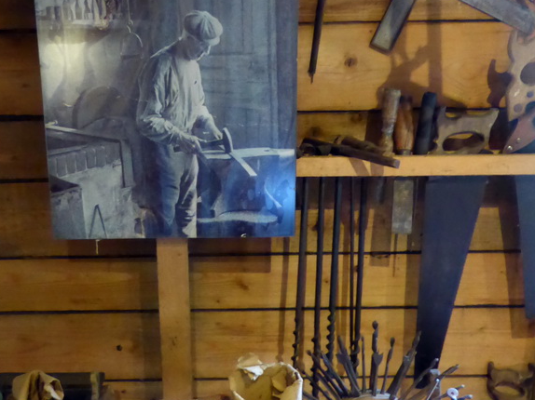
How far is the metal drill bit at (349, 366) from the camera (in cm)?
159.7
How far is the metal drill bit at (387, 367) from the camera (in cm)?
172.4
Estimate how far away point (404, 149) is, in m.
1.58
